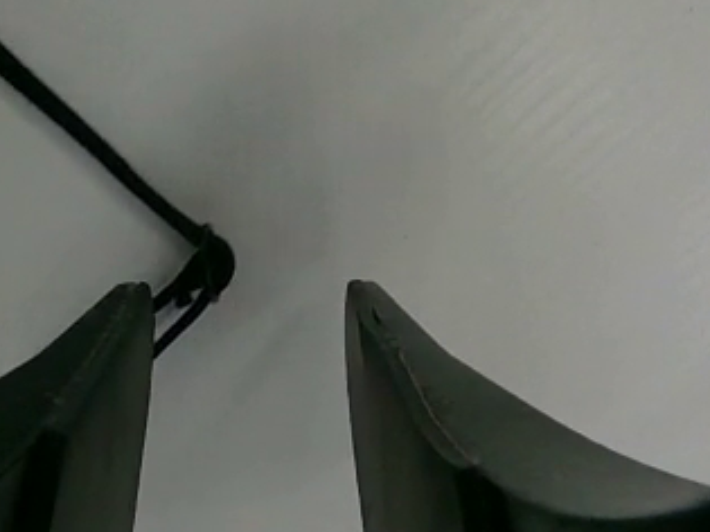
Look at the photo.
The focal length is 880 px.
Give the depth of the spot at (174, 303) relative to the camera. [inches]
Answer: 6.6
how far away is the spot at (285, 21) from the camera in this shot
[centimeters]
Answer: 14.1
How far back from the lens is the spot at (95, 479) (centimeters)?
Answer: 9.6
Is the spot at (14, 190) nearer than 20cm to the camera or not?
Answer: yes
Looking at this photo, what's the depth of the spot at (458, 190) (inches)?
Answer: 6.3
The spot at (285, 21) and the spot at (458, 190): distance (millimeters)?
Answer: 44
